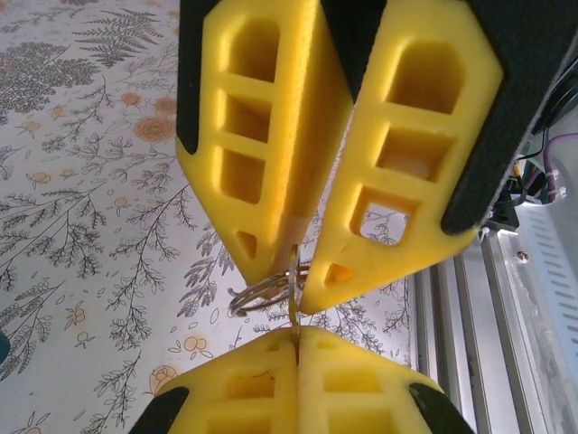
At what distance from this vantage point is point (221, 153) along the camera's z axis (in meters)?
0.072

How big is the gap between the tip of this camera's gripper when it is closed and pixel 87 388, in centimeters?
16.6

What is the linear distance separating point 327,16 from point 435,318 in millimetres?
251

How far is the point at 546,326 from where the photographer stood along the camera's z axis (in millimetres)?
279

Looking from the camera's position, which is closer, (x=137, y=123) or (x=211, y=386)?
(x=211, y=386)

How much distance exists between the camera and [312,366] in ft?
0.232

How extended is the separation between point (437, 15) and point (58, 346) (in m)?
0.246

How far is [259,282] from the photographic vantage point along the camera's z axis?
0.254ft

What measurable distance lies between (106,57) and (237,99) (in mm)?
428

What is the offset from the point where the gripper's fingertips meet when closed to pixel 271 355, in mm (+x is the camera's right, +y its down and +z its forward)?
(-6, -5, -18)

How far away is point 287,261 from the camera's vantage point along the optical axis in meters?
0.086

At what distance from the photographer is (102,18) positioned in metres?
0.460

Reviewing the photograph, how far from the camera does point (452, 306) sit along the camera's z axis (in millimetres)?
274

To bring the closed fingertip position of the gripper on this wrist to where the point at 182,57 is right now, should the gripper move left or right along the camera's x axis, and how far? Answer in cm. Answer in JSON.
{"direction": "left", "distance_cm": 2.3}

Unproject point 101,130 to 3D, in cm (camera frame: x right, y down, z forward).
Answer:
(-17.9, -8.1, 32.7)

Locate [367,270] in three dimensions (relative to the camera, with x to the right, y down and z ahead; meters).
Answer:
(0.014, 0.010, 0.067)

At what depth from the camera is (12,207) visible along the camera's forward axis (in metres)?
0.258

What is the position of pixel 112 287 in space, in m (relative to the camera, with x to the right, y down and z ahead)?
(-0.120, 0.047, 0.234)

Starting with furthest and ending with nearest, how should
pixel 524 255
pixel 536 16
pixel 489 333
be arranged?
pixel 524 255, pixel 489 333, pixel 536 16

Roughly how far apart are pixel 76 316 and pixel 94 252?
4.7cm

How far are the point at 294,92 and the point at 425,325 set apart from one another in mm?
243

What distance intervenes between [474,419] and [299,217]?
0.222 metres

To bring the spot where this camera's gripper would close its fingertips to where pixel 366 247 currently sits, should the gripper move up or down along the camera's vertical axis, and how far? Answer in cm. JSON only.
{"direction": "up", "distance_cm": 2.9}

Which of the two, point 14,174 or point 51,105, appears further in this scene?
point 51,105

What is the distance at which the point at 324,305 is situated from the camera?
0.074 metres

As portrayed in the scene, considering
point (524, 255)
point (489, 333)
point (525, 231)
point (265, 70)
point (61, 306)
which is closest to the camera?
point (265, 70)

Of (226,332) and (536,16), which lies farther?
(226,332)
